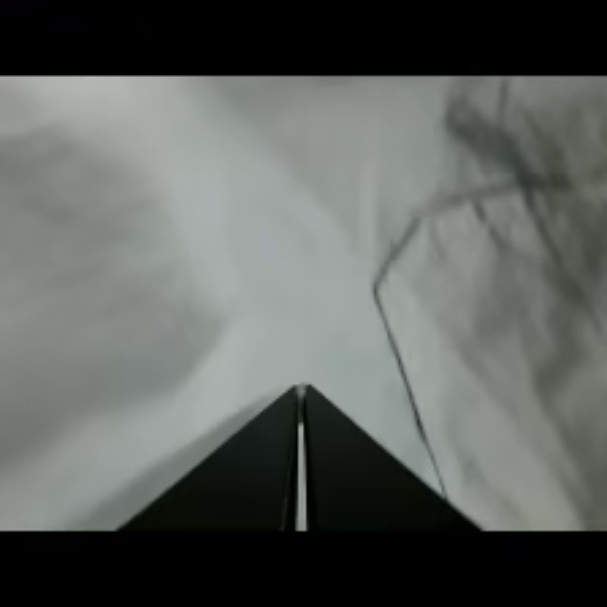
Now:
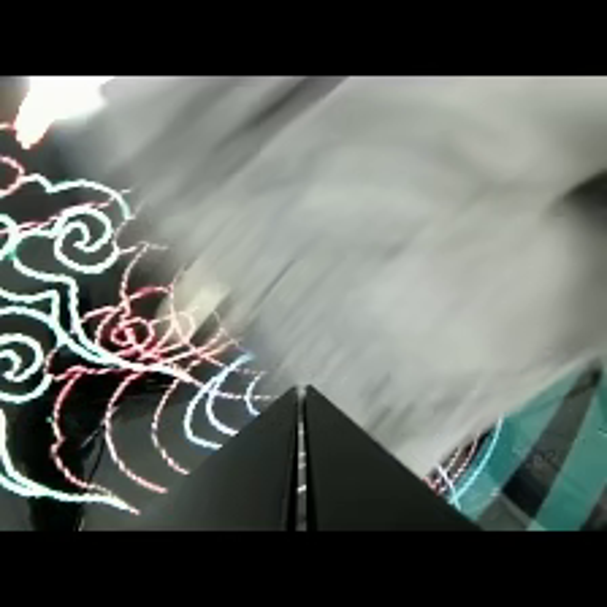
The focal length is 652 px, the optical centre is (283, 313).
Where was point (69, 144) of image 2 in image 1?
out of view
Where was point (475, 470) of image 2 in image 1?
out of view
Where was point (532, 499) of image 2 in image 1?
out of view
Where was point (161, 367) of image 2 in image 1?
out of view
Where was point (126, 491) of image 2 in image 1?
out of view
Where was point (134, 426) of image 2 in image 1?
out of view
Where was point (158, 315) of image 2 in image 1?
out of view
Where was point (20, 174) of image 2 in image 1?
out of view
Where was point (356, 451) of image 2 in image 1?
on the gripper
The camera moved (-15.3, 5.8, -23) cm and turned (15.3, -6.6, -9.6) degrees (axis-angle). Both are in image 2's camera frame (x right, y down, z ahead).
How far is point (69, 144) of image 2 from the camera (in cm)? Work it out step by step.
Match in image 1: out of view, so can't triangulate
Depth by eye ≈ 35.2 cm
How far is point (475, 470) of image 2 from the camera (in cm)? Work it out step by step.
Match in image 1: out of view, so can't triangulate
Depth by eye ≈ 42.3 cm
